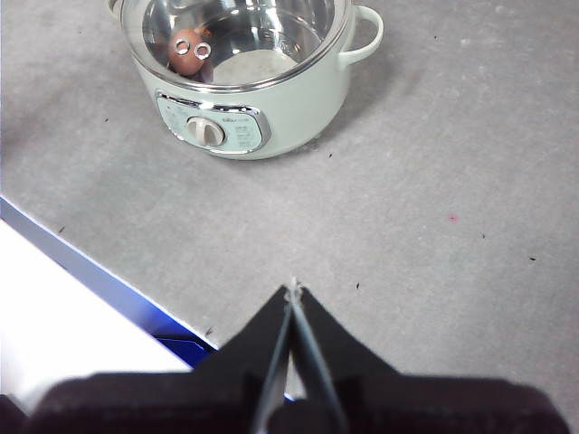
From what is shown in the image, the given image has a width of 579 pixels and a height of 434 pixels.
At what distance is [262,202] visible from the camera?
47.6 cm

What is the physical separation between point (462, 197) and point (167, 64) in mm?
365

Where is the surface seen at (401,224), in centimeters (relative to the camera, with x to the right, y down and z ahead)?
(11.6, 1.0, 45.4)

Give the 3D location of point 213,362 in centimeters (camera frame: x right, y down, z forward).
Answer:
(-1.7, 3.0, 8.2)

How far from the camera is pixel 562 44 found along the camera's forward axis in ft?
1.78

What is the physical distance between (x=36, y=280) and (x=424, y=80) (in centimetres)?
52.3

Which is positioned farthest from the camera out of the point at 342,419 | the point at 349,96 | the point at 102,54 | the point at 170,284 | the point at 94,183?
the point at 102,54

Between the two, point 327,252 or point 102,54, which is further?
point 102,54

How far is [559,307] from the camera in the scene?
408 millimetres

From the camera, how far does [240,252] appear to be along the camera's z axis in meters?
0.45

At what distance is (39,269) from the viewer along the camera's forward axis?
457mm

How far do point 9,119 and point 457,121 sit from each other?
0.58m

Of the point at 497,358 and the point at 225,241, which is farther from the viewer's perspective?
the point at 225,241

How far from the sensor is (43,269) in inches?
17.98

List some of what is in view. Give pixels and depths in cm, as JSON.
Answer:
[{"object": "egg", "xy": [185, 50], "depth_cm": 47.3}, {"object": "blue-edged white board", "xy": [82, 299], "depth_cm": 44.0}, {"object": "lid", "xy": [272, 37], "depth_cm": 53.8}, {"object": "pot", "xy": [249, 90], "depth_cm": 37.8}]

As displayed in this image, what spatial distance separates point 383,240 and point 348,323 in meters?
0.10

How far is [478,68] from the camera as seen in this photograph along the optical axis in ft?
1.76

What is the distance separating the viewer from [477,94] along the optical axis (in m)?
0.52
